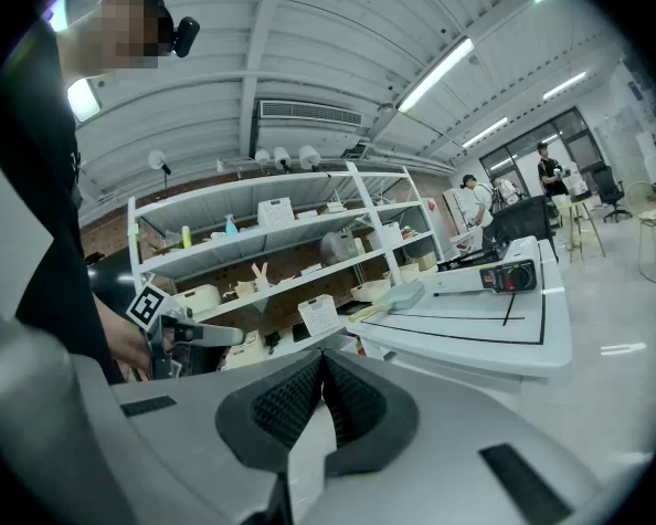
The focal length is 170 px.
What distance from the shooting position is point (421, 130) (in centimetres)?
260.1

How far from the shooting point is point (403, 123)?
2314 mm

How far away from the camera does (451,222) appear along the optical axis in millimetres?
3735

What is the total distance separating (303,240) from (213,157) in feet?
5.39

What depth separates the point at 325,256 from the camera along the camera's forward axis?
1508 millimetres

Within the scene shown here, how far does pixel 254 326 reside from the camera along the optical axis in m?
1.52

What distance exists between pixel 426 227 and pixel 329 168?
1.65 metres

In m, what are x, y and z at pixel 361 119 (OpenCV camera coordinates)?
(0.440, -1.841, 1.765)

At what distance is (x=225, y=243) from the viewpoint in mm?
1018

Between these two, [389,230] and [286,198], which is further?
[389,230]

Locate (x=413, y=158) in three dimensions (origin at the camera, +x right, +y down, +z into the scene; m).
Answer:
(1.752, -2.126, 2.901)

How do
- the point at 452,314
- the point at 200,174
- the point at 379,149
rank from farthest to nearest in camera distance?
the point at 379,149
the point at 200,174
the point at 452,314

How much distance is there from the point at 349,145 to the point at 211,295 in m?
2.45

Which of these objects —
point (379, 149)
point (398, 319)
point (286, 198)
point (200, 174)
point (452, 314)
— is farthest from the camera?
point (379, 149)

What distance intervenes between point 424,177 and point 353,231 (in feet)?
10.06

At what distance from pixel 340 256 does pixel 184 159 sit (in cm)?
223.6

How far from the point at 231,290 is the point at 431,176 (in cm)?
515.7

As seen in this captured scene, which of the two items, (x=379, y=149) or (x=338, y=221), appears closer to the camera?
(x=338, y=221)

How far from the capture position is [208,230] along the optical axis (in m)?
1.50

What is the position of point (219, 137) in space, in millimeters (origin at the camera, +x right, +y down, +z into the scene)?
(-1273, -1484, 1494)

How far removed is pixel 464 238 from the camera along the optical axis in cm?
277.4

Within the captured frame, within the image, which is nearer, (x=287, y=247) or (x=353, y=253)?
(x=353, y=253)

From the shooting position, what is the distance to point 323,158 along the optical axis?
7.218 ft
